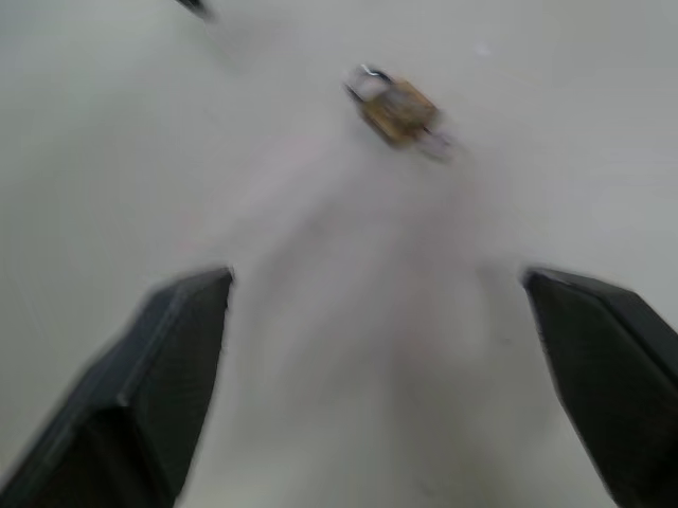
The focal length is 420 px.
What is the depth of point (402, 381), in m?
0.118
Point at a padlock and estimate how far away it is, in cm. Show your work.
Location: (398, 111)
Endpoints: (379, 134), (419, 92)
Apparent span = sqrt((419 - 379)**2 + (134 - 92)**2) = 58 px
Actual span ~ 2.3 cm
Depth = focal length * actual span / apparent span = 420 * 2.3 / 58 = 16.7 cm
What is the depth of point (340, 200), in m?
0.152
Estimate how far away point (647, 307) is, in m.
0.070
